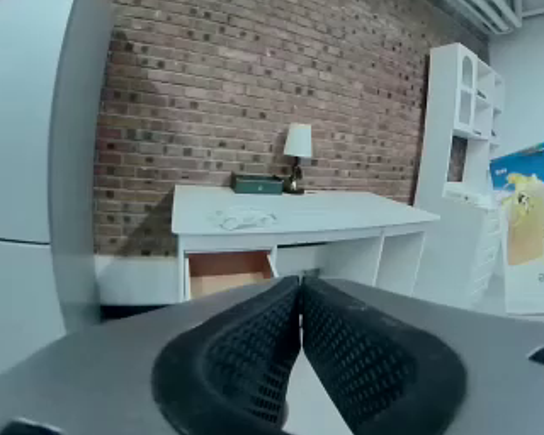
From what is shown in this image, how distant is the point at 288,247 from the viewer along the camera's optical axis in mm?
1553

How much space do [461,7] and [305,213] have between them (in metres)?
2.830

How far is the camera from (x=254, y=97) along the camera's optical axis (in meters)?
1.320

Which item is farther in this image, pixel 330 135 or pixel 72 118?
pixel 330 135

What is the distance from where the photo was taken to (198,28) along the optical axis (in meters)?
1.088

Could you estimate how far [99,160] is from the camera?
3.769 feet

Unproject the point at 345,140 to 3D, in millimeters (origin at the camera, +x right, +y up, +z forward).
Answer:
(500, 513, 1627)

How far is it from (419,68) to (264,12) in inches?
55.94

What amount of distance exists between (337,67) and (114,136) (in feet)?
4.539

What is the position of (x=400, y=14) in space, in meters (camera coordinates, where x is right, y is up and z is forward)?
(1.027, 1.599, 1.480)

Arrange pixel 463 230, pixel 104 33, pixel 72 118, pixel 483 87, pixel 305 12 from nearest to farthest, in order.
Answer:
pixel 72 118 < pixel 104 33 < pixel 305 12 < pixel 463 230 < pixel 483 87

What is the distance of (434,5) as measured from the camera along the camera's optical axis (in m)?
1.575

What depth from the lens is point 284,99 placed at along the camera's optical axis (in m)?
1.387

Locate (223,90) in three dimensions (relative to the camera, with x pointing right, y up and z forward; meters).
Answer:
(-0.273, 0.662, 1.250)

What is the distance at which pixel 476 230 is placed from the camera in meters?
1.479

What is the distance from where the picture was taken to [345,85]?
4.928ft

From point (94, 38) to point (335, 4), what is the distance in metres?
1.463

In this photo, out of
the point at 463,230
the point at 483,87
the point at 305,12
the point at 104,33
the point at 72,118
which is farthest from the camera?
the point at 483,87

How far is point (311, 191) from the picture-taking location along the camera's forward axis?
160.1cm

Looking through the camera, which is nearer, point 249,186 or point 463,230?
point 249,186

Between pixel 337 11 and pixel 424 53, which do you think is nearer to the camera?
pixel 337 11

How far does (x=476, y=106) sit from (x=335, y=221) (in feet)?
6.635

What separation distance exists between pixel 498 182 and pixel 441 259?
195.0 cm
